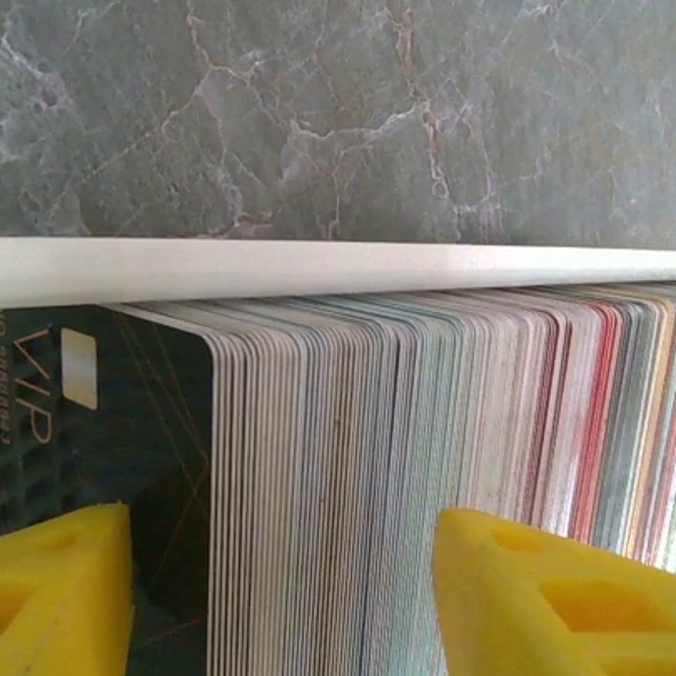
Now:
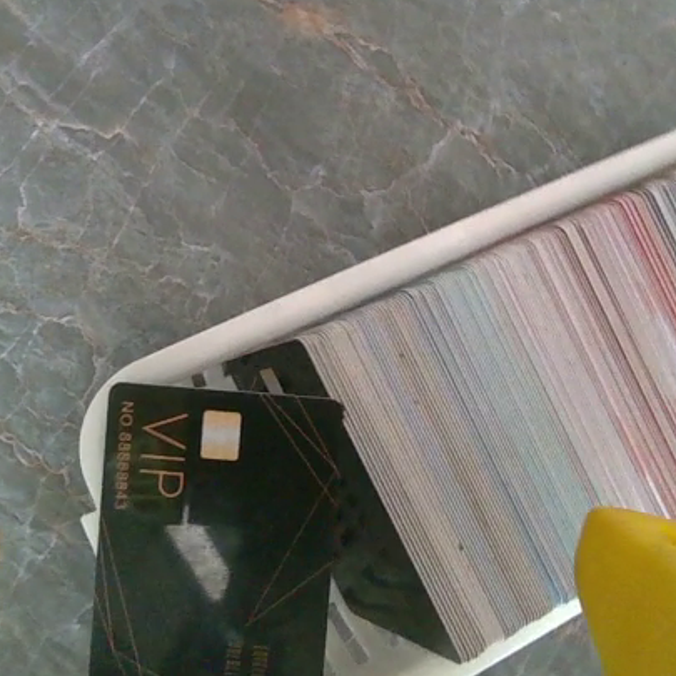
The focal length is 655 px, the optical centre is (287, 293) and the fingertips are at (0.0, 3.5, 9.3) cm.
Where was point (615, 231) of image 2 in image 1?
[591, 347]
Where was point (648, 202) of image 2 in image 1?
[624, 329]
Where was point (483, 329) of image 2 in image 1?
[436, 410]
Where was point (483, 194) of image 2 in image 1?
[409, 203]
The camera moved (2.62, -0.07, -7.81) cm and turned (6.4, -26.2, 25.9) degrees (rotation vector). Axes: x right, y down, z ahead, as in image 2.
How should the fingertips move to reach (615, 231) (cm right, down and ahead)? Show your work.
In image 1: (591, 347)
Lens distortion: small
Corrected for the turn = (591, 347) rotated by (-6.4, 26.2, -25.9) degrees = (1098, 171)
Shift in x = 1098 - 615 = 483 px
Pixels from centre = 1098 - 287 = 811 px
Depth = (focal length * move right - pixels from centre * move ahead) / shift = (655 * 2.62 - 811 * (-7.81)) / 483 = (1716.1 - (-6333.91)) / 483 = 8050.01 / 483 = 16.7 cm
Right of the camera = (x - centre x) * depth / focal length = (615 - 287) * 16.7 / 655 = 8.4 cm
Down from the camera = (y - centre y) * depth / focal length = (231 - 293) * 16.7 / 655 = -1.6 cm
From the fingertips = (right, down, depth) - fingertips = (8.4, -1.6, 16.7) - (0.0, 3.5, 9.3) = (8.4, -5.1, 7.4) cm
Would the fingertips close on that exact spot? no
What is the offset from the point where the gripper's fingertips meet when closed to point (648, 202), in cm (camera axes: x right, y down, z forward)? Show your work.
In image 1: (624, 329)
Lens distortion: small
Corrected for the turn = (624, 329) rotated by (-6.4, 26.2, -25.9) degrees = (1144, 123)
Shift in x = 1144 - 648 = 496 px
Pixels from centre = 1144 - 287 = 857 px
Depth = (focal length * move right - pixels from centre * move ahead) / shift = (655 * 2.62 - 857 * (-7.81)) / 496 = (1716.1 - (-6693.17)) / 496 = 8409.27 / 496 = 17.0 cm
Right of the camera = (x - centre x) * depth / focal length = (648 - 287) * 17.0 / 655 = 9.4 cm
Down from the camera = (y - centre y) * depth / focal length = (202 - 293) * 17.0 / 655 = -2.4 cm
From the fingertips = (right, down, depth) - fingertips = (9.4, -2.4, 17.0) - (0.0, 3.5, 9.3) = (9.4, -5.9, 7.7) cm
Would the fingertips close on that exact spot? no
